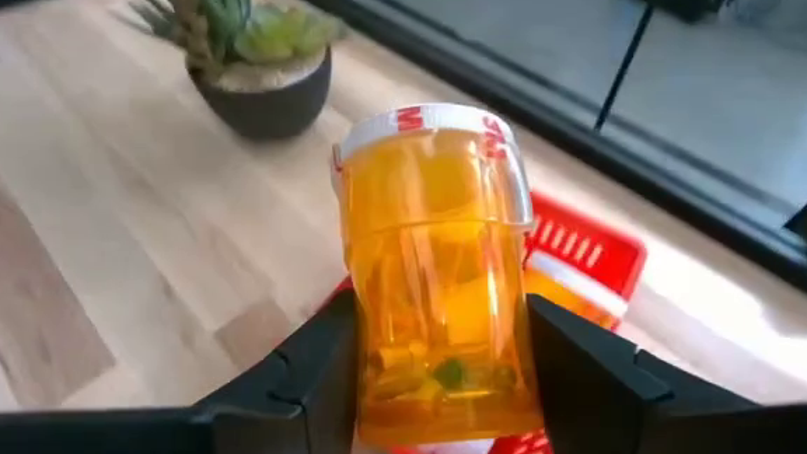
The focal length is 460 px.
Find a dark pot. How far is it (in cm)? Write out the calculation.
Location: (268, 114)
Edges: (214, 110), (327, 90)
Apparent span = sqrt((327 - 214)**2 + (110 - 90)**2) = 115 px
True span ~ 8.1 cm
Depth = focal length * true span / apparent span = 460 * 8.1 / 115 = 32.4 cm
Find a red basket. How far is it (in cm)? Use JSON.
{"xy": [601, 252], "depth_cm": 23.7}
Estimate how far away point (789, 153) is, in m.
1.676
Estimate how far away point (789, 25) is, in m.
2.198
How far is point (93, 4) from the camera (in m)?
0.474
